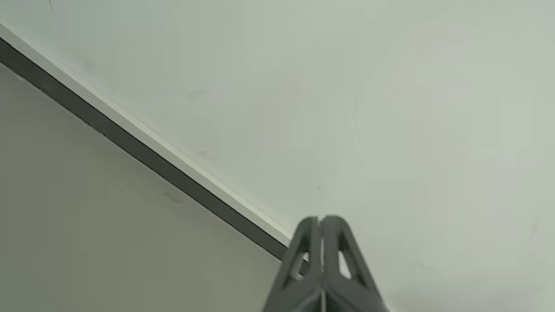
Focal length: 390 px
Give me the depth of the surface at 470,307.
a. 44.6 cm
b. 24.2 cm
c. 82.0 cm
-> c
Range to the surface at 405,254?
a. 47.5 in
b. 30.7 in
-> b
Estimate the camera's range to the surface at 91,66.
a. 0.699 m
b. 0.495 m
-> a
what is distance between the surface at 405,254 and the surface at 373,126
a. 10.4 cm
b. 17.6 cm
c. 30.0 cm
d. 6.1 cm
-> c
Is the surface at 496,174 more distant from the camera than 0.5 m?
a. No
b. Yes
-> b
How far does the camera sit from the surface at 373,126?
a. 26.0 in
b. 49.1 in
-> a
